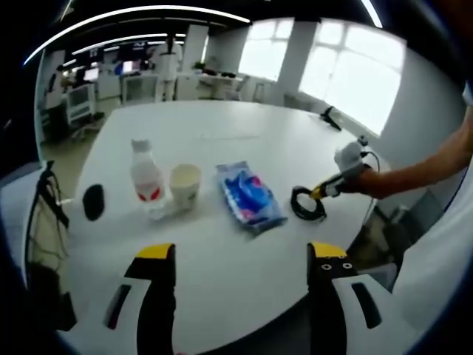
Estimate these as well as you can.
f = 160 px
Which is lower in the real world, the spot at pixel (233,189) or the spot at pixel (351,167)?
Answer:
The spot at pixel (233,189).
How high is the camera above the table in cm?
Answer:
Around 28.4cm.
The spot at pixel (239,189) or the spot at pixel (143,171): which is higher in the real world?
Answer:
The spot at pixel (143,171).
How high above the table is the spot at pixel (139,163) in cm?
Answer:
Around 14.1cm.
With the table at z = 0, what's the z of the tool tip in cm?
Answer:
Around 16.8cm.
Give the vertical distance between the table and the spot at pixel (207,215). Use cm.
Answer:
Around 0.0cm.
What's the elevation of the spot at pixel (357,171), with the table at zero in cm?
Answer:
Around 16.6cm.
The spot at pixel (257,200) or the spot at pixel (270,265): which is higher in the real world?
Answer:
The spot at pixel (257,200).
